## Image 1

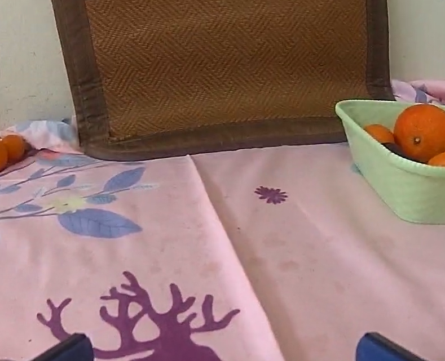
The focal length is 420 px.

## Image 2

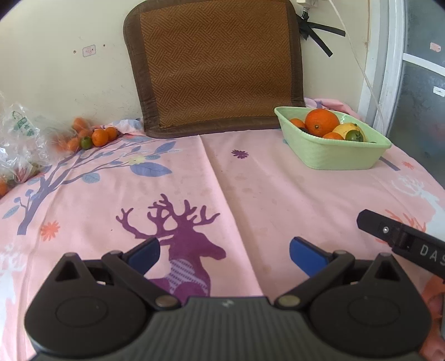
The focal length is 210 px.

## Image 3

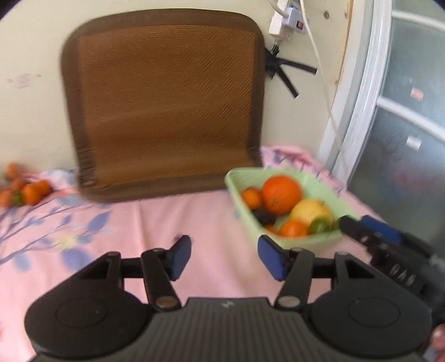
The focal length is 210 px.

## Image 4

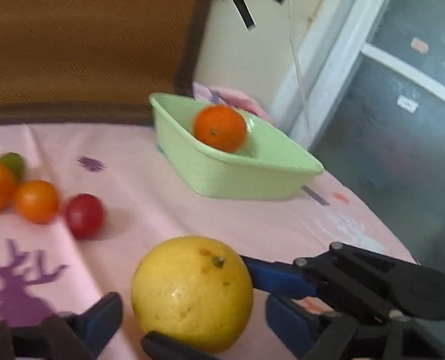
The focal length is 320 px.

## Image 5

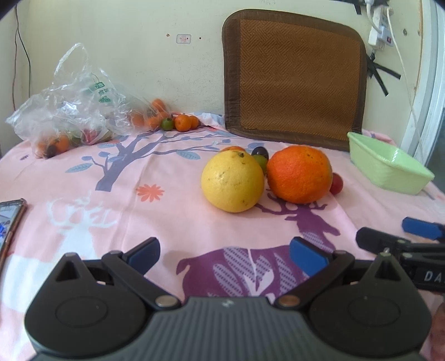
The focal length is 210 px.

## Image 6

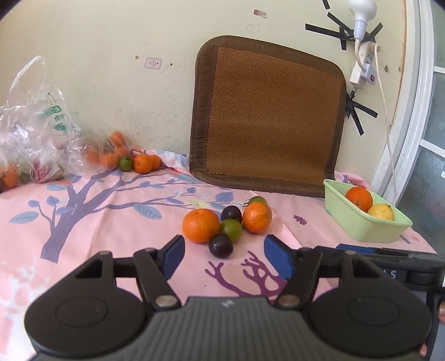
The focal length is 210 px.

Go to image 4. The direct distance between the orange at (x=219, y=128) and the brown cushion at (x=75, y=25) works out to 9.7 inches.
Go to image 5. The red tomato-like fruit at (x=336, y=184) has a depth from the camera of 9.7 inches.
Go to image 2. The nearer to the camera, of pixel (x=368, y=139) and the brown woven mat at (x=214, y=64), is pixel (x=368, y=139).
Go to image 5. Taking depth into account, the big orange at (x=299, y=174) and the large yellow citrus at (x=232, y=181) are 2.7 inches apart.
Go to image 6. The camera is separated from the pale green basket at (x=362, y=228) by 11.0 inches.
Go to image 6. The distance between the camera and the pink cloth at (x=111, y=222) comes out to 8.4 inches.
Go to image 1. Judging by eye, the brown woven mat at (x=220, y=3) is 17.6 inches from the camera.
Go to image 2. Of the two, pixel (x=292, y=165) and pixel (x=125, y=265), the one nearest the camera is pixel (x=125, y=265).
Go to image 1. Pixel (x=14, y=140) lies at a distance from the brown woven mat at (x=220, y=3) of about 10.8 inches.
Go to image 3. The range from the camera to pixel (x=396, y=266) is 3.8 inches.
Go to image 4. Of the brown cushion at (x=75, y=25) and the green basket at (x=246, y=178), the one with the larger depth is the brown cushion.
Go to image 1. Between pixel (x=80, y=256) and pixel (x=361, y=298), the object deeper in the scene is pixel (x=80, y=256).
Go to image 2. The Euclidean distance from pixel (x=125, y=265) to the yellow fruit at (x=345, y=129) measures 12.8 inches.
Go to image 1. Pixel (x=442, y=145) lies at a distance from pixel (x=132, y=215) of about 10.5 inches.
